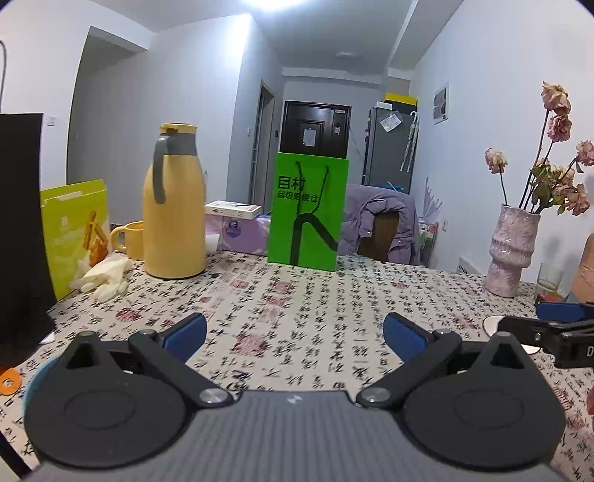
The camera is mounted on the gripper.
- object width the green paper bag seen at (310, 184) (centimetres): 16.9
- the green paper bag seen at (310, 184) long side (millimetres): 267
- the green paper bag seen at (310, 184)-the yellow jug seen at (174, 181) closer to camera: yellow jug
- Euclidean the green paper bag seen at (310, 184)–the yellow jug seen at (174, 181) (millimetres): 305
